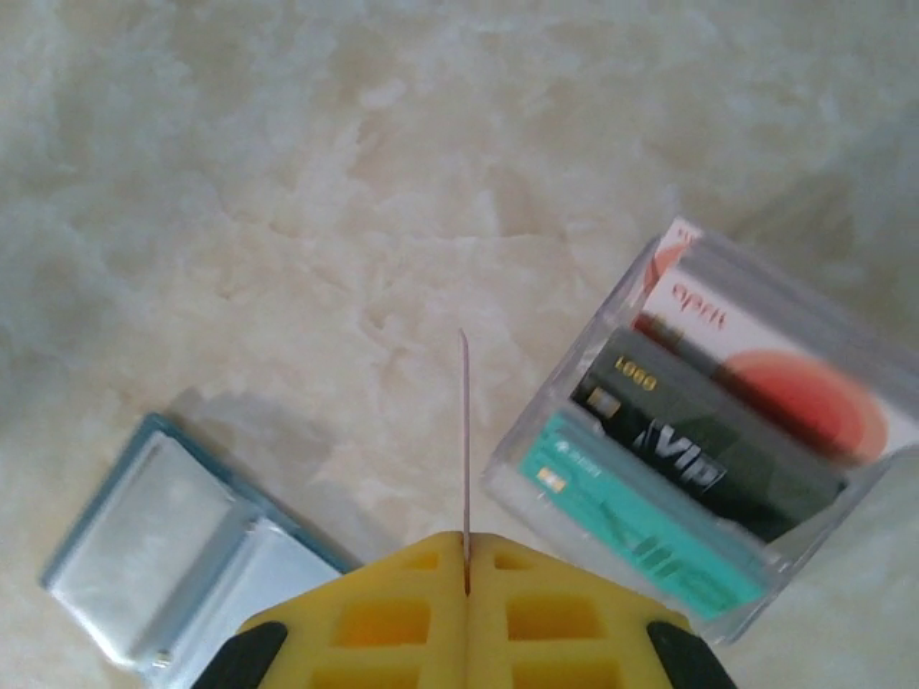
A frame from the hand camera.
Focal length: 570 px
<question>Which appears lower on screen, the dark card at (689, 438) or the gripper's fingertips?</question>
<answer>the gripper's fingertips</answer>
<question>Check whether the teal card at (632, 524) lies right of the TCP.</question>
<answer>yep</answer>
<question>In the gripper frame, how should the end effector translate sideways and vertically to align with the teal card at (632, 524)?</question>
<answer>6.2 centimeters to the right; 7.2 centimeters down</answer>
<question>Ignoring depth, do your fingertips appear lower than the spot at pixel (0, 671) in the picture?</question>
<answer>nope</answer>
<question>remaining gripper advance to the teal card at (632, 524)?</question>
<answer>8.6 centimeters</answer>
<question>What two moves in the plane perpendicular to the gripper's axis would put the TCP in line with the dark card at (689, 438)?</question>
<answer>7.9 centimeters to the right; 3.9 centimeters down</answer>
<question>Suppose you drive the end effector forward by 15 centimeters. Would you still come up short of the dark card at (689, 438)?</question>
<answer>nope</answer>
